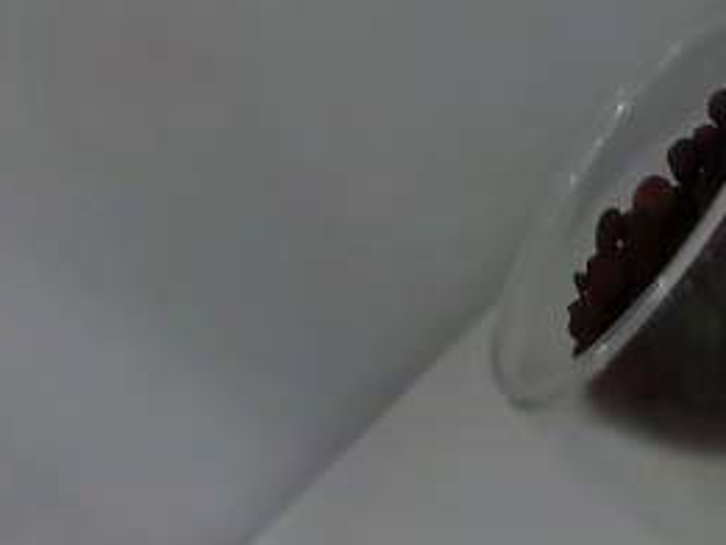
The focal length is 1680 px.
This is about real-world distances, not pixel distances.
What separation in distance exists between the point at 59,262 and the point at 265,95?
4.63 inches

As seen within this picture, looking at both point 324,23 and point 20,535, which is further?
point 20,535

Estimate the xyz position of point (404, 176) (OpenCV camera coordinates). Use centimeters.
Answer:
(1.5, -3.4, 60.2)

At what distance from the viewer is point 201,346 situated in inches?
26.40

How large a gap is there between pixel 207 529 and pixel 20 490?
0.081m

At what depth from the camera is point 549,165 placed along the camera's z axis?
58.9 cm

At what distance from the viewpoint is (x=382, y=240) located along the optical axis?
2.044 feet

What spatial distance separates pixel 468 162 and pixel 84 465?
0.235 m

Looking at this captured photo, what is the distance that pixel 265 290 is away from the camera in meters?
0.646

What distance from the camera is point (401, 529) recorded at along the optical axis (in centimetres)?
59.9

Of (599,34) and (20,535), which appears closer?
(599,34)

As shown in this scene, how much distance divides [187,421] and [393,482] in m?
0.108

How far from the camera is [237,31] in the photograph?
22.46 inches

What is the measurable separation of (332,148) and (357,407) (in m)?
0.131

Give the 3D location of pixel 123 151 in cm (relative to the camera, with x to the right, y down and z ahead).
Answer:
(-8.5, -4.3, 61.0)

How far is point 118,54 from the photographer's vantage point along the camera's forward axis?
582mm

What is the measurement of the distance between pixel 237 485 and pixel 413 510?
0.141m

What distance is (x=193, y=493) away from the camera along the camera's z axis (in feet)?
2.393

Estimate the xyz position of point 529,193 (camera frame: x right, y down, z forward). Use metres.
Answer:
(0.060, -0.028, 0.600)

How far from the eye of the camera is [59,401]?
70.0 centimetres
